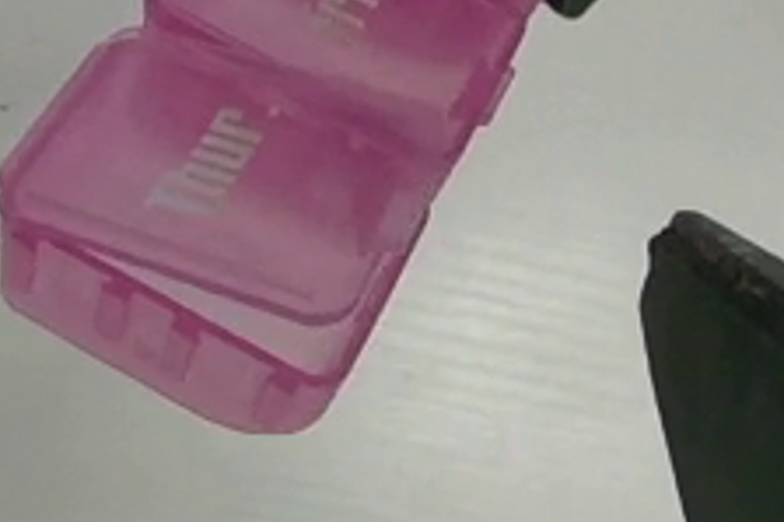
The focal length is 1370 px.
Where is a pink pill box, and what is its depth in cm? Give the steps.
Position in the image: (218, 194)
Endpoints: (144, 1), (451, 171)
Size in pixels = √((451 - 144)² + (171 - 1)²) = 351 px
Physical size ≈ 3.7 cm
Distance from the camera = focal length × physical size / size in pixels = 1370 × 3.7 / 351 = 14.4 cm
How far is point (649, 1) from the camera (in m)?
0.39
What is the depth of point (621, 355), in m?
0.34
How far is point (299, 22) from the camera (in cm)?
15.0
